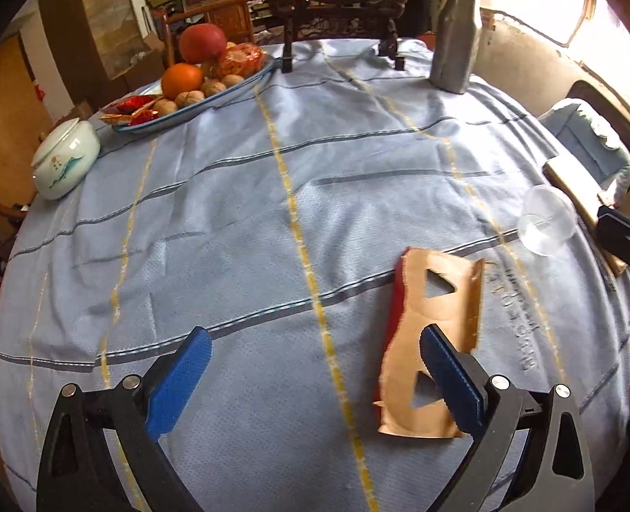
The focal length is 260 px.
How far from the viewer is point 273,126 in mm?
251

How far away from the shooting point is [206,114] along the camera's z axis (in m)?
0.285

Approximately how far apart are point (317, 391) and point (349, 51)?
605 mm

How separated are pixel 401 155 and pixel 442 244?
91 mm

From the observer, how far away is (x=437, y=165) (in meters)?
0.208

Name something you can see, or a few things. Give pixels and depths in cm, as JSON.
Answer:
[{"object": "desk", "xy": [239, 223], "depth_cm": 18.5}]

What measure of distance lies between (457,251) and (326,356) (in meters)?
0.116

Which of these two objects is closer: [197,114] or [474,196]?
[474,196]

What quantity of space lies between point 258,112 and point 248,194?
0.144m

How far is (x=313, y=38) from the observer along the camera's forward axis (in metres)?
0.353

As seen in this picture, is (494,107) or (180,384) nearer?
(180,384)

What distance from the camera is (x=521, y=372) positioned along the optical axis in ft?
0.376

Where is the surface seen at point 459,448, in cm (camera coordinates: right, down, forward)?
(8.2, 10.9, 9.8)

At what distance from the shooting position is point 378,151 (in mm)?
224

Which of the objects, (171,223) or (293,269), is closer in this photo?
(293,269)

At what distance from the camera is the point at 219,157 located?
23.1 cm

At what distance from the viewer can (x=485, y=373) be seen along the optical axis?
6.9cm

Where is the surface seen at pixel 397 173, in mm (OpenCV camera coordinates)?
(70, -71, 204)
